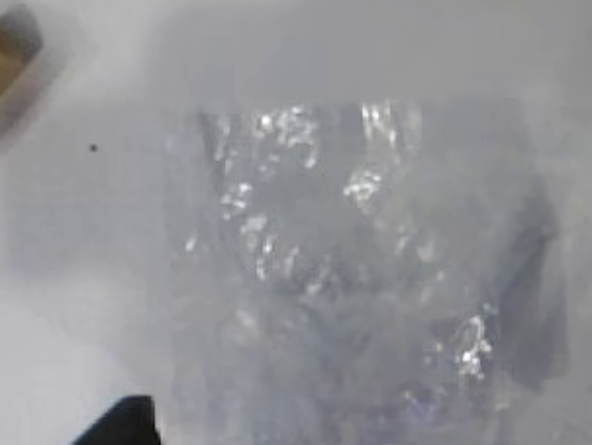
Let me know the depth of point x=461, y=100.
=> 13.4cm.
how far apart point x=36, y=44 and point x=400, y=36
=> 5.3cm.
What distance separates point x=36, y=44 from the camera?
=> 14.4cm.
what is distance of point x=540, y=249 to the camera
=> 13.4cm.
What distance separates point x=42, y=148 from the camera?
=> 14.6cm.
